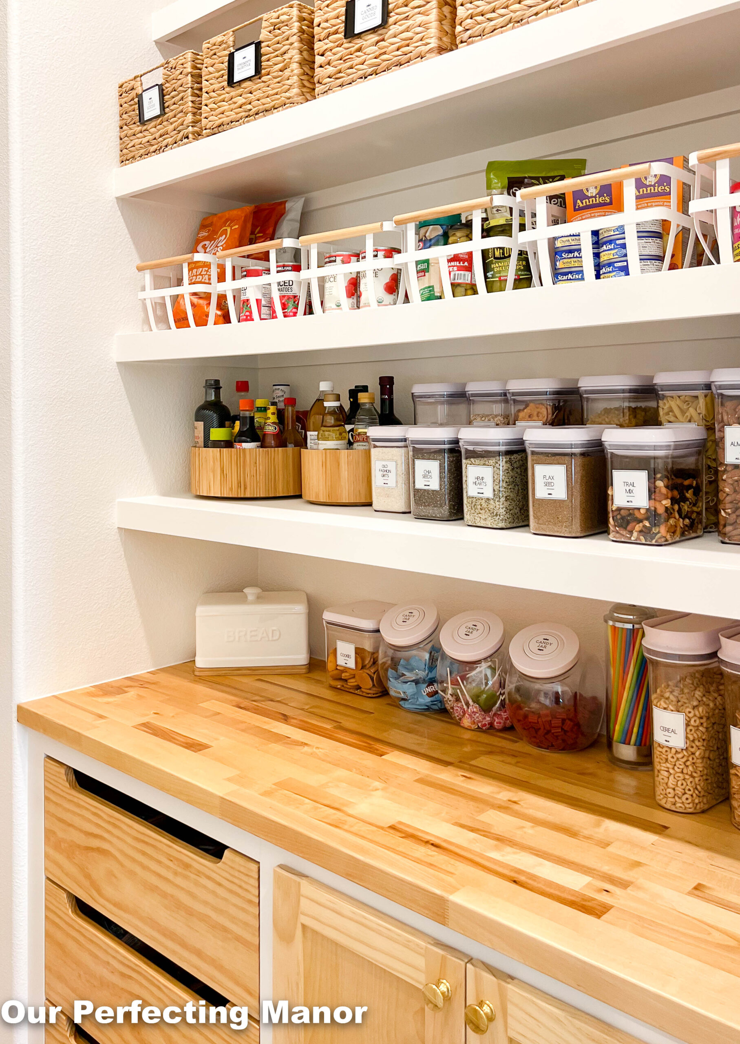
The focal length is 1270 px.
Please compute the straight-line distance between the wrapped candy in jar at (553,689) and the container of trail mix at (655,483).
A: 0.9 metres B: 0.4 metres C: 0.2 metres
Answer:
B: 0.4 metres
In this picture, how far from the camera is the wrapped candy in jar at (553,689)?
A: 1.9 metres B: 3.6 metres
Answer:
A: 1.9 metres
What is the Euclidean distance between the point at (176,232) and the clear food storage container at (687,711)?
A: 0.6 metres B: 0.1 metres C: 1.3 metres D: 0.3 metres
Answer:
C: 1.3 metres
